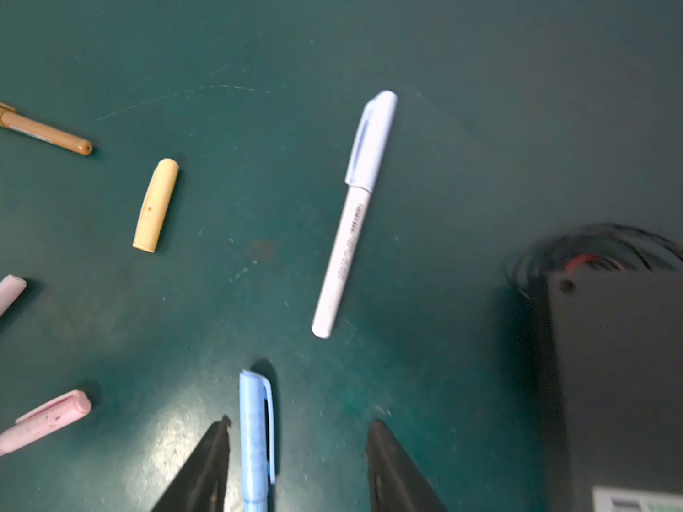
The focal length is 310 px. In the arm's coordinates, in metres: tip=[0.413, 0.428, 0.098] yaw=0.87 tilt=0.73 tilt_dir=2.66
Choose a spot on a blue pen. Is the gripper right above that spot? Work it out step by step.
Blue pen: pixel (254, 472)
Spot straight below the gripper: (321, 396)
Offset right in the image: about -0.034 m
Offset up in the image: about -0.034 m
Image right, in the arm's axes = (cos(yaw), sin(yaw)) = (cos(0.87), sin(0.87)) = (0.645, 0.764)
Image up, in the arm's axes = (-sin(yaw), cos(yaw)) = (-0.764, 0.645)
Move = offset right * image right + offset up * image up = -0.034 * (0.645, 0.764) + (-0.034) * (-0.764, 0.645) = (0.004, -0.048) m
New position = tip + move = (0.413, 0.428) + (0.004, -0.048) = (0.417, 0.380) m
Length of the move = sqrt(0.004^2 + (-0.048)^2) = 0.048 m
Lined up (within 0.02 m)? 0.048 >= 0.02, so no
